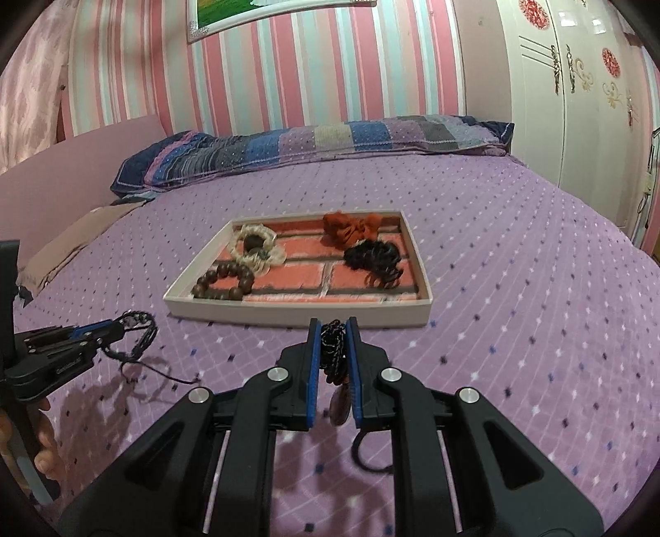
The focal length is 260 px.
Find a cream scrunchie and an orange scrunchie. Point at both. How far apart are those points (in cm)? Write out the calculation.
Cream scrunchie: at (271, 254), depth ~ 38.3 cm
Orange scrunchie: at (345, 230), depth ~ 39.1 cm
Difference in the image plane ~ 11.8 cm
Depth difference = 39.1 - 38.3 = 0.8 cm
Straight-line distance = sqrt(difference in the image plane**2 + depth difference**2) = sqrt(11.8**2 + 0.8**2) = 11.8 cm
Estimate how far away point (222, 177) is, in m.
1.08
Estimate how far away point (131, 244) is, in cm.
57.6
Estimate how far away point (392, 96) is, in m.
1.38
